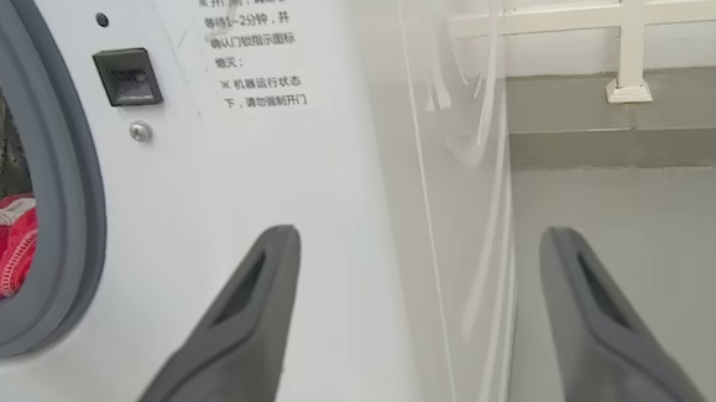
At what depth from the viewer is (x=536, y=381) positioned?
0.670 metres

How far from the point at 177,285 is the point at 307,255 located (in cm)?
8.7

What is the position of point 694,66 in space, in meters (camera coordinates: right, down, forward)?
(0.676, -0.272, 1.173)

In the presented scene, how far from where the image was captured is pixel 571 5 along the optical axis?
1099 mm

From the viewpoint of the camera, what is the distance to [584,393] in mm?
84

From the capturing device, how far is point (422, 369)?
265 millimetres

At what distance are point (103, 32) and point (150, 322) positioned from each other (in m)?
0.148

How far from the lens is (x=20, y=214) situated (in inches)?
17.58

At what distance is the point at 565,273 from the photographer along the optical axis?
0.306ft

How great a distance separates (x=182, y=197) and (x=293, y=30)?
10.3 centimetres

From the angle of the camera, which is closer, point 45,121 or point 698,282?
point 45,121

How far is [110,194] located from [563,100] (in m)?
1.019

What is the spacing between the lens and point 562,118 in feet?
3.575

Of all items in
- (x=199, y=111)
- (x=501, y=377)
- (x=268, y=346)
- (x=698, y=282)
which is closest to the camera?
(x=268, y=346)

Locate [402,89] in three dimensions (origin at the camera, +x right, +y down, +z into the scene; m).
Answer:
(0.017, -0.042, 0.228)

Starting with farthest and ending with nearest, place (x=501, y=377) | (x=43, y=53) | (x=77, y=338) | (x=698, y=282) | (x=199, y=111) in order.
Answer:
(x=698, y=282)
(x=501, y=377)
(x=77, y=338)
(x=43, y=53)
(x=199, y=111)

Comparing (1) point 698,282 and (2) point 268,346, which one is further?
(1) point 698,282

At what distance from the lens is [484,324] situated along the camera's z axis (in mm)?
450

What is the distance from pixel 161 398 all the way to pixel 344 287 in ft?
0.544

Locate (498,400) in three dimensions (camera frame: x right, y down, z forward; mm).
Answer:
(129, 183, 552)

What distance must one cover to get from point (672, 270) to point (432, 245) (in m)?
0.659

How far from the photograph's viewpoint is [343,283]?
239mm

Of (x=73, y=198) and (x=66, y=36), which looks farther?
(x=73, y=198)
